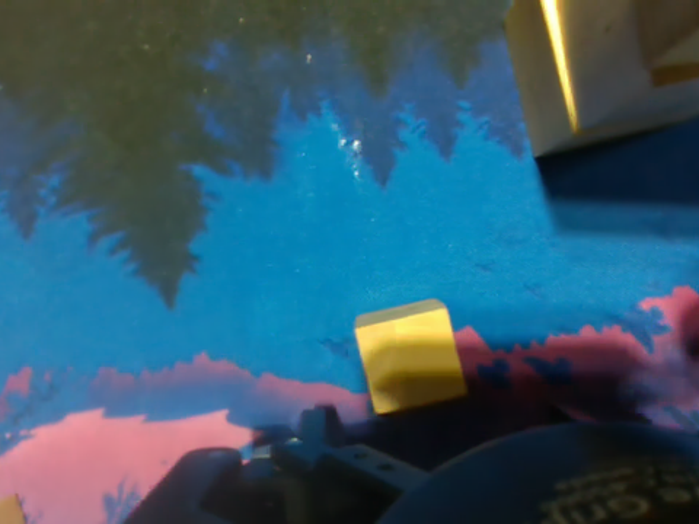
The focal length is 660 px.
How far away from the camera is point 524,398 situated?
0.236 m

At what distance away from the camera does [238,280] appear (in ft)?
0.781

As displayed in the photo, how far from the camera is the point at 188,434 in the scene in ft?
0.781

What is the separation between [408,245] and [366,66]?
2.61 inches

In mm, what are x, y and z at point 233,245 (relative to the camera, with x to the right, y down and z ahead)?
(-42, -6, 238)

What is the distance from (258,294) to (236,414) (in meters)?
0.044

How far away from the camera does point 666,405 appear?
0.774ft

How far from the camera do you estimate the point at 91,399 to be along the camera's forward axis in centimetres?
23.9

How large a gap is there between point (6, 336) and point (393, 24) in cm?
18.2

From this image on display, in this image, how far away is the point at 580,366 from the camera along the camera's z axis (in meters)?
0.236

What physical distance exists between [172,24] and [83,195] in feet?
0.231

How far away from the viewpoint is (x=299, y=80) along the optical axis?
0.781 feet

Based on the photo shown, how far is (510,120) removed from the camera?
0.237 m

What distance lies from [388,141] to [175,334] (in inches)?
4.10

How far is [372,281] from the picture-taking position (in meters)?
0.237

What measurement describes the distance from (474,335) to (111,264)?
13.4 cm

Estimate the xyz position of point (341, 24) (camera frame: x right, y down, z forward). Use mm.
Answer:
(-3, -86, 238)

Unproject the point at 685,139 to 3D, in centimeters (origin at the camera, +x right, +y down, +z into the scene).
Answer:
(11.7, -4.3, 23.7)
